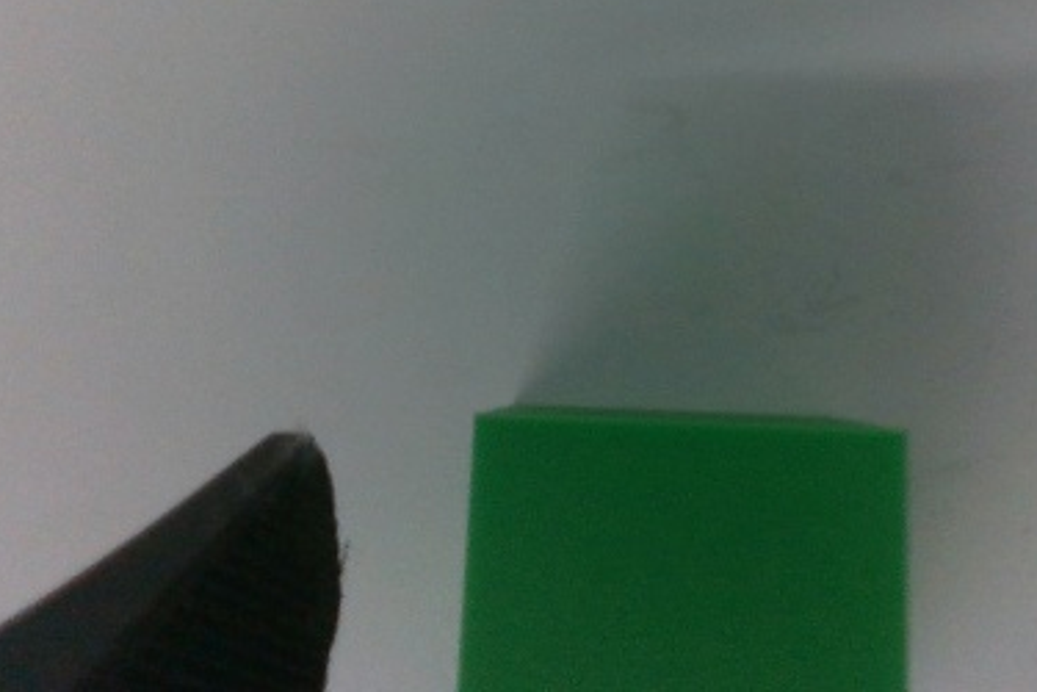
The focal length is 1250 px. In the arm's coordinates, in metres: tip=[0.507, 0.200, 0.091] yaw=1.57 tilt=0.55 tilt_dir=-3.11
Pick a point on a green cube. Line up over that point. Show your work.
Green cube: pixel (687, 538)
Spot straight below the gripper: (709, 510)
Error right in the image ≈ -0.002 m
Error up in the image ≈ -0.003 m
Image right, in the arm's axes = (cos(yaw), sin(yaw)) = (cos(1.57), sin(1.57)) = (0.001, 1.000)
Image up, in the arm's axes = (-sin(yaw), cos(yaw)) = (-1.000, 0.001)
Move = error right × image right + error up × image up = -0.002 × (0.001, 1.000) + (-0.003) × (-1.000, 0.001) = (0.003, -0.002) m
Goal = tip + move = (0.507, 0.200) + (0.003, -0.002) = (0.510, 0.198) m
Distance to move = √(0.003² + (-0.002)²) = 0.004 m
Already lined up (within 0.02 m)? 0.004 < 0.02, so yes
